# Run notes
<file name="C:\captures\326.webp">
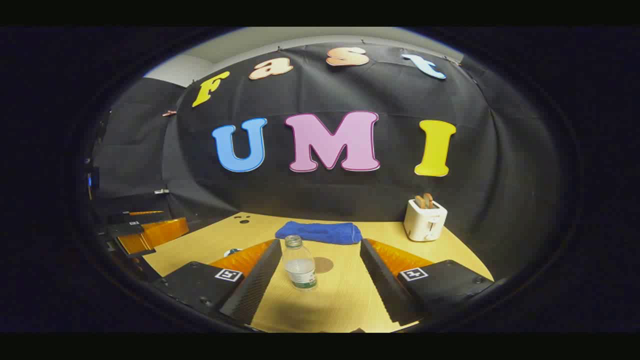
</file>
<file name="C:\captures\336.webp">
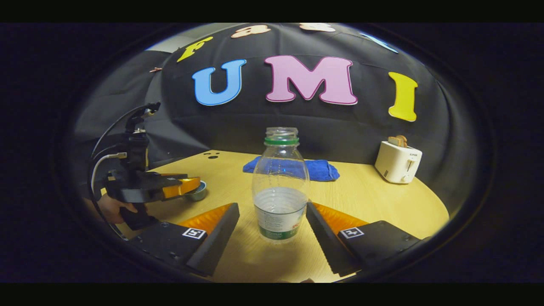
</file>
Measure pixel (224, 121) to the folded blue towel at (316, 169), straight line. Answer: I get 22 inches.
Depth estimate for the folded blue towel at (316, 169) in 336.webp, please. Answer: It's 21 inches away.
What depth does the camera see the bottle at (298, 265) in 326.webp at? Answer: It's 13 inches away.
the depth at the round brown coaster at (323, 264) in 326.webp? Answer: About 20 inches from the camera.
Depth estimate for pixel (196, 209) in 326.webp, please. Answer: That's 32 inches.
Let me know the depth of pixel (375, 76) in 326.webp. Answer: I'd estimate 20 inches.
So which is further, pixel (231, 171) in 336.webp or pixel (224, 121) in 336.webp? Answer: Pixel (224, 121) in 336.webp is farther.
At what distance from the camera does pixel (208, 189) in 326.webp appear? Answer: That's 34 inches.
